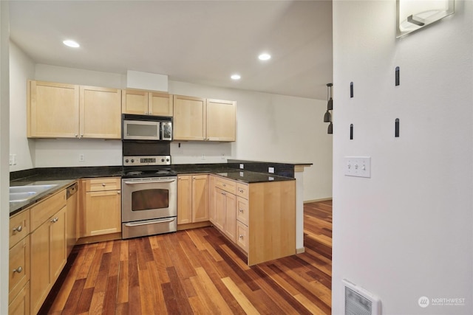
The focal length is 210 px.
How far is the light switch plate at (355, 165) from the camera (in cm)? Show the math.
Opposite edges: (343, 167), (370, 167)
Actual size ≈ 15.9 cm
Size in pixels = 370 - 343 = 27 px
Depth = focal length · actual size / size in pixels = 210 · 15.9 / 27 = 123.7 cm
